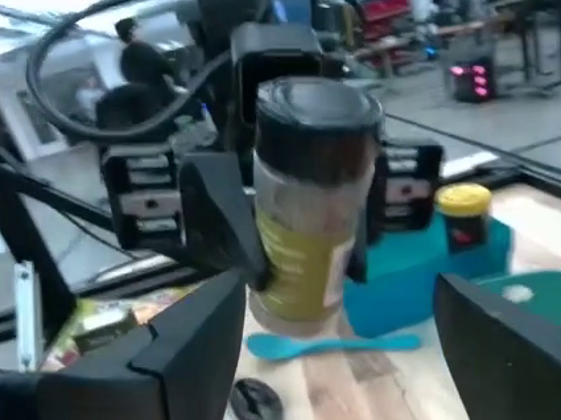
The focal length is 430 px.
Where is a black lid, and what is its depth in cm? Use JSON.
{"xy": [320, 116], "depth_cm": 13.5}
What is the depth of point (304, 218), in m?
0.150
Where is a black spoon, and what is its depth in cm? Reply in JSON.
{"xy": [255, 399], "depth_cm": 36.7}
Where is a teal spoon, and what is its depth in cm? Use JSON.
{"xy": [269, 346], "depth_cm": 44.4}
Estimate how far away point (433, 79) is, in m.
5.218
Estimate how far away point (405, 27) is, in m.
5.097
